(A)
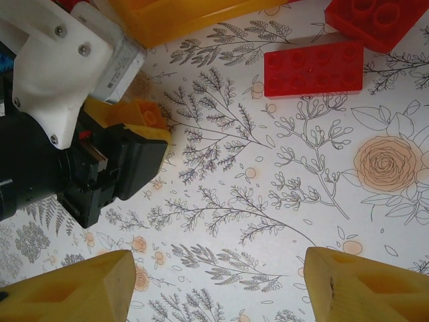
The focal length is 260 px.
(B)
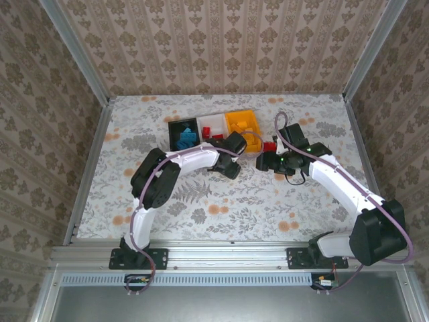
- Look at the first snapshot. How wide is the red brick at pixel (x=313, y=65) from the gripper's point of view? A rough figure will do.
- About 32 mm.
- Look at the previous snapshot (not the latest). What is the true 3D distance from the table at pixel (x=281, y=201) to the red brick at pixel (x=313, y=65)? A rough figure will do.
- About 104 mm.
